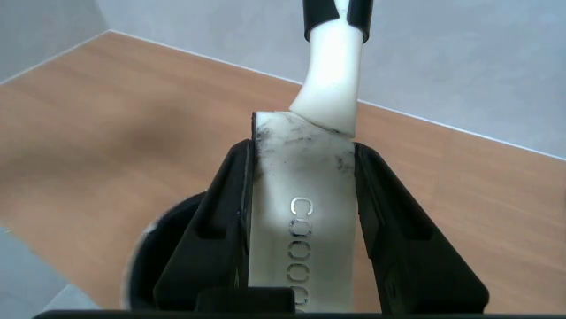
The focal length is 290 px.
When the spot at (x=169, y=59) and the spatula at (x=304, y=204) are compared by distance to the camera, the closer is the spatula at (x=304, y=204).
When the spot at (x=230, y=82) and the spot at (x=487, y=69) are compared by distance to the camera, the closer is the spot at (x=487, y=69).
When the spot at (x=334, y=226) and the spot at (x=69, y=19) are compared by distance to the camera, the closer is the spot at (x=334, y=226).
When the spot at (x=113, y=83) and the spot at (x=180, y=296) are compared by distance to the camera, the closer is the spot at (x=180, y=296).
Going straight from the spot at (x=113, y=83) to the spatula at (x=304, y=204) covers 34.2 inches.
